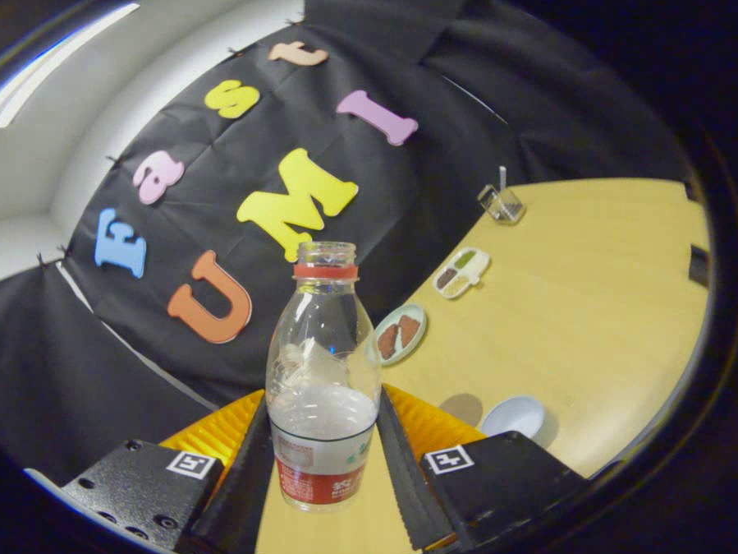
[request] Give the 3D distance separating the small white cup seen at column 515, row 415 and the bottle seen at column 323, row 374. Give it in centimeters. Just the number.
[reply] 24.8
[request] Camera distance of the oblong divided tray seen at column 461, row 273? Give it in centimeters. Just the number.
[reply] 71.0
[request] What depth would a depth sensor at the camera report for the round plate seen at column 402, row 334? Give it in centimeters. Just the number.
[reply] 71.4
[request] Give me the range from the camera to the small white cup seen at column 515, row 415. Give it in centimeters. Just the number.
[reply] 21.2
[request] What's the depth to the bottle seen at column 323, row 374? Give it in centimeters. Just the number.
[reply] 10.0
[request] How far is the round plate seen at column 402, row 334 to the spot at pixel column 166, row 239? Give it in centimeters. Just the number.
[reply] 87.3
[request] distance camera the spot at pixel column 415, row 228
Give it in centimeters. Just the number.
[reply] 89.4
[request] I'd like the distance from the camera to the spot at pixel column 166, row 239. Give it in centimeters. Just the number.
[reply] 72.7
